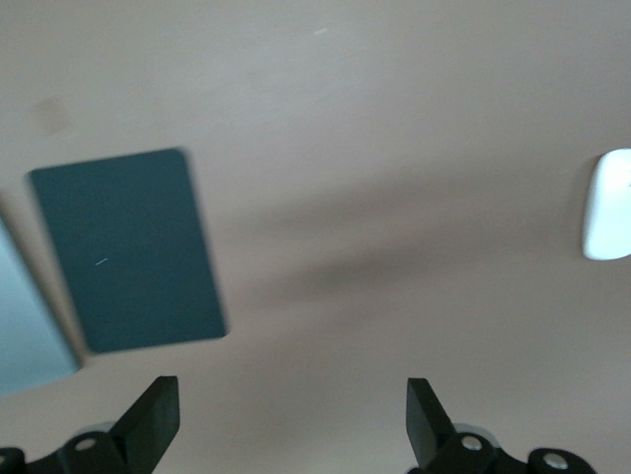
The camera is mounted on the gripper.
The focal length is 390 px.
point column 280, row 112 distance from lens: 0.368 metres
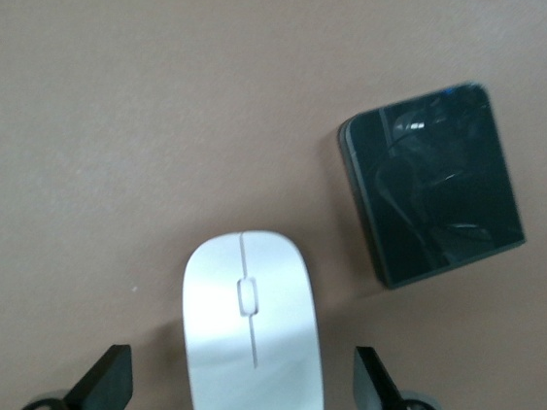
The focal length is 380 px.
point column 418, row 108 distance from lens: 0.173 metres
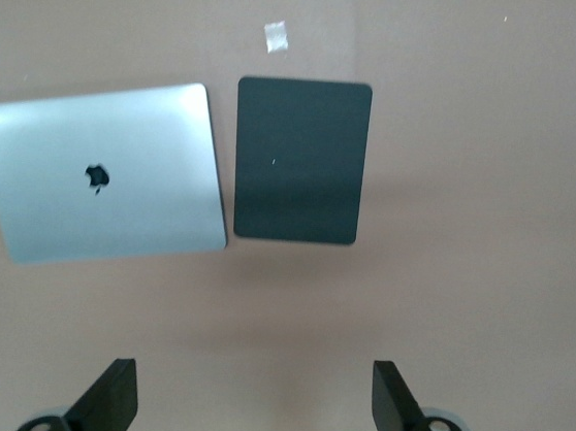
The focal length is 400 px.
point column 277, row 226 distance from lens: 0.530 metres
